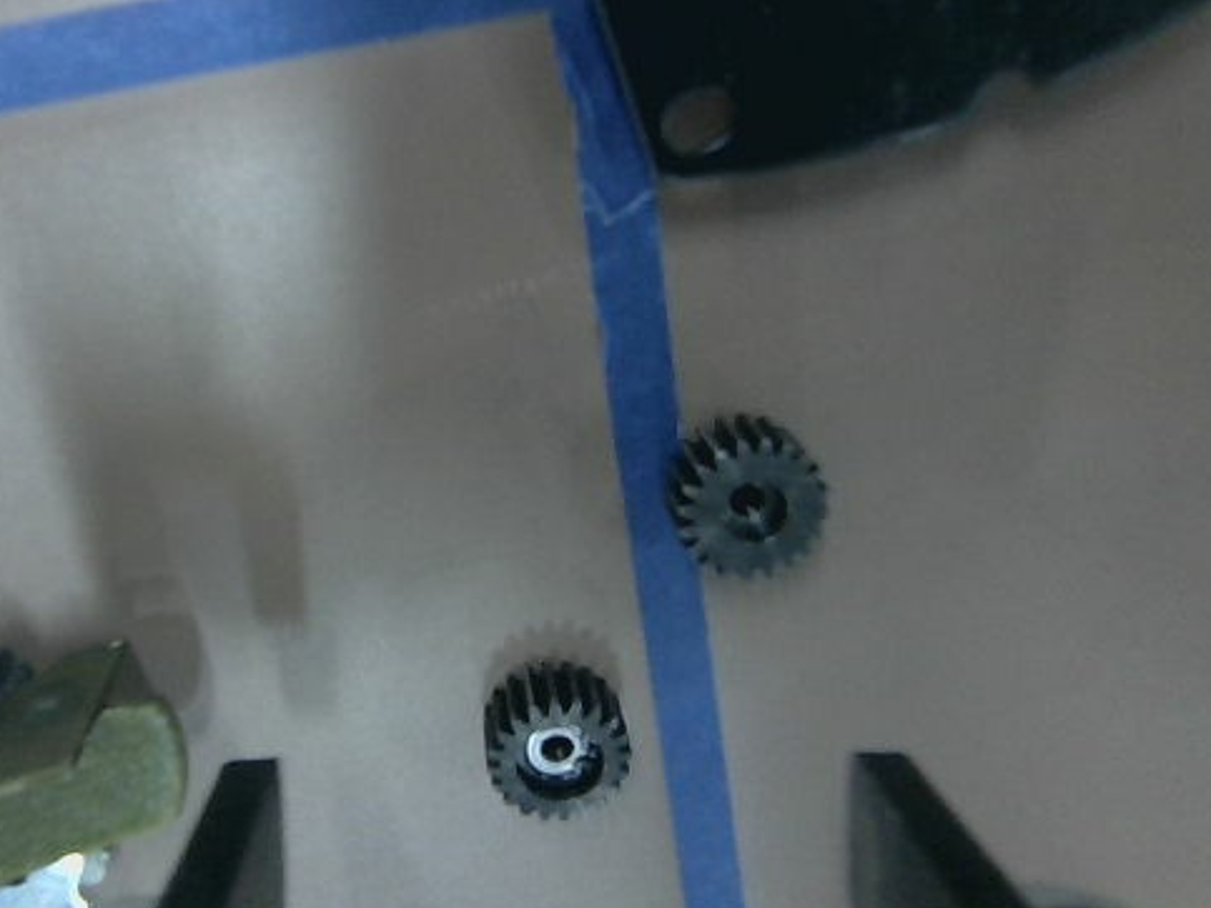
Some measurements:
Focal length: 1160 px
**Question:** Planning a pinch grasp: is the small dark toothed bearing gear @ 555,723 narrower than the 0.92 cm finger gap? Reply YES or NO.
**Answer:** NO

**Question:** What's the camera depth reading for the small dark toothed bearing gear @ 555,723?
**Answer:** Approx. 17.3 cm

